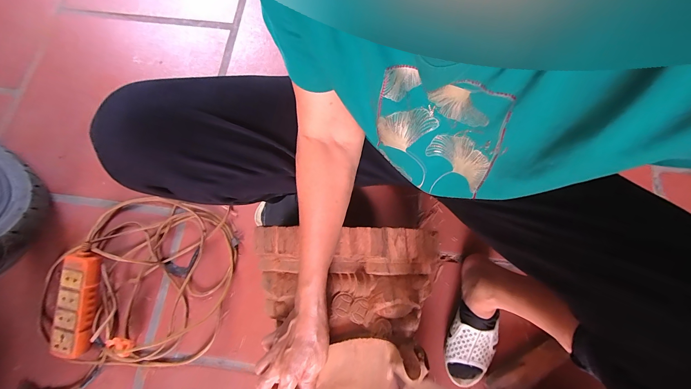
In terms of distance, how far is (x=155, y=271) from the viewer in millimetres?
621

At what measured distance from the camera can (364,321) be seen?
41.5 cm

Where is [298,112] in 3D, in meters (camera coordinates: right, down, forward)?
(-0.053, -0.093, 0.336)

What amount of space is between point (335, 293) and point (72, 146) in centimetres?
74.2

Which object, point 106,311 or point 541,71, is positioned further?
point 106,311

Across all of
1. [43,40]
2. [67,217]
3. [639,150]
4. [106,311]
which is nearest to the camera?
[639,150]

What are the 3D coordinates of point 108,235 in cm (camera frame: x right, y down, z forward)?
(-51.7, 8.9, 64.5)

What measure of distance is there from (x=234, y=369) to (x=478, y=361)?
0.467m

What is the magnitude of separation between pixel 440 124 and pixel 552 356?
1.686 feet

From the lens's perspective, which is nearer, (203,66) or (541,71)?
(541,71)

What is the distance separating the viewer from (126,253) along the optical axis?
62.6 cm

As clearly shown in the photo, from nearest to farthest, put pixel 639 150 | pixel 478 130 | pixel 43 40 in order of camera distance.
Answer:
pixel 639 150 → pixel 478 130 → pixel 43 40

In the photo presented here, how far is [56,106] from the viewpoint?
75.3cm

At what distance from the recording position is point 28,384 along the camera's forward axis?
22.30 inches

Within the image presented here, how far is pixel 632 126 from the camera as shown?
0.147m

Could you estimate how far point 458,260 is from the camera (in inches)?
24.40

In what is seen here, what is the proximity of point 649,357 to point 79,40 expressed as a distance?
123.7 centimetres

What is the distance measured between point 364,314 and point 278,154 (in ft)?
0.824

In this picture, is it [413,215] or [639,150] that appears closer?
[639,150]

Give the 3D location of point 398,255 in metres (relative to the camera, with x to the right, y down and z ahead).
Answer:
(0.075, 0.086, 0.418)

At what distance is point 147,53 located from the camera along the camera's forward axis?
0.775 m

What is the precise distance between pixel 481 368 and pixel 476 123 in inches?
19.63

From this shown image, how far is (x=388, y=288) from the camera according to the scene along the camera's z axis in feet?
1.388
